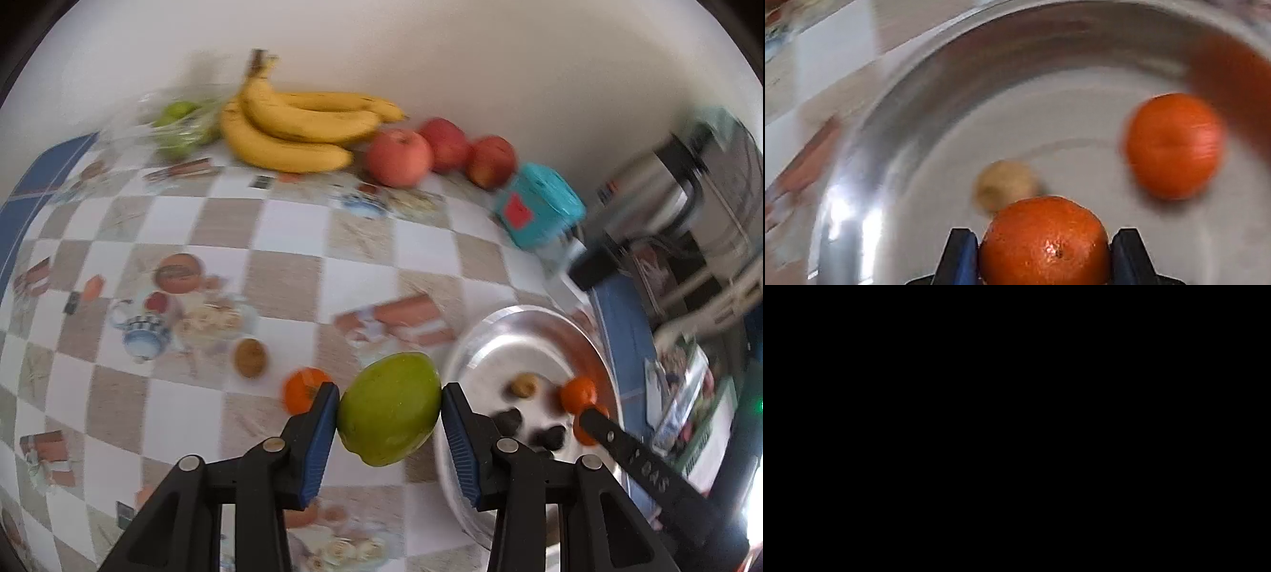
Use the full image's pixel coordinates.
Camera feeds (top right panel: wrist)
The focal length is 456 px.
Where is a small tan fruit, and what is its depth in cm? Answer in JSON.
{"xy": [1007, 184], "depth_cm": 18.0}
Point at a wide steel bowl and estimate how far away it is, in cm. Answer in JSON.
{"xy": [894, 135], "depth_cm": 20.8}
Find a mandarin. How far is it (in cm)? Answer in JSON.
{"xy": [1046, 259], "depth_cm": 11.2}
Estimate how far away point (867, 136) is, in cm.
20.2
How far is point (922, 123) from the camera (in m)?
0.213
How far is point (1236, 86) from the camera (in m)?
0.175
